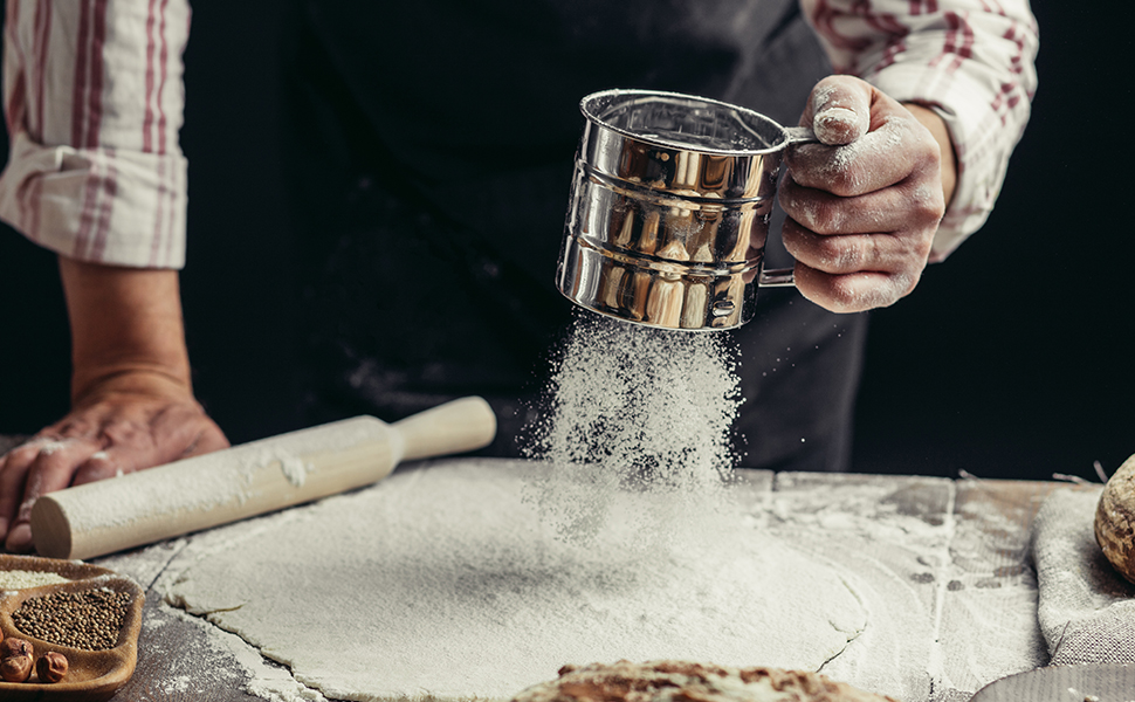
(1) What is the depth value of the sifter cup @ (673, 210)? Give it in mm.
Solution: 700 mm.
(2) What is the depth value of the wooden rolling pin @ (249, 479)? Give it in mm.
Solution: 890 mm.
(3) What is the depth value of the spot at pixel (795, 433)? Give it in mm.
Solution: 1170 mm.
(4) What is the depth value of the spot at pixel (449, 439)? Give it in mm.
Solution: 1008 mm.
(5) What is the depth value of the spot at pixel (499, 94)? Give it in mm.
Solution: 1057 mm.
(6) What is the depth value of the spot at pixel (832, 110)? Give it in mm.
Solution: 738 mm.
